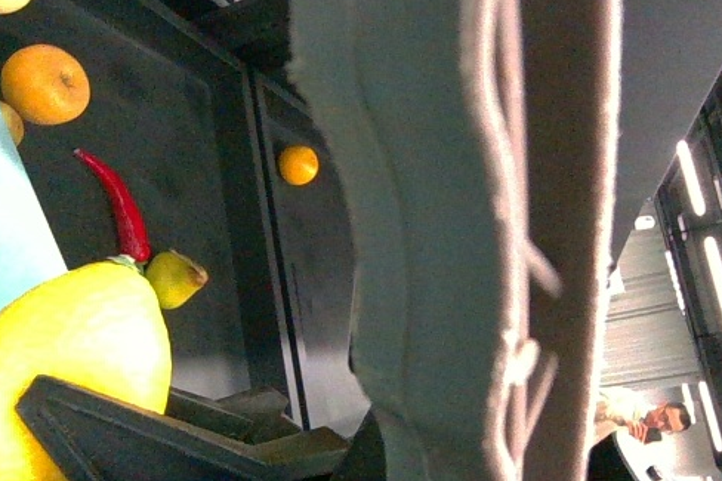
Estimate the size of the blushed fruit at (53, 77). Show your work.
True size ≈ 8.1 cm
Edges: (19, 112), (73, 57)
Size in the image = √((73 - 19)² + (112 - 57)²) = 77 px
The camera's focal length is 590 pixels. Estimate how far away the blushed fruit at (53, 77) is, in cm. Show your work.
Distance = focal length × true size / size in the image = 590 × 8.1 / 77 = 62.1 cm
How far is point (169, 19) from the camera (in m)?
0.802
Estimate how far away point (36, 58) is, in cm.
58.5
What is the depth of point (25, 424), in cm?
11.8
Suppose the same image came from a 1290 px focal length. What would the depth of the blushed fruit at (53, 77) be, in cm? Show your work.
Distance = focal length × true size / size in the image = 1290 × 8.1 / 77 = 135.7 cm
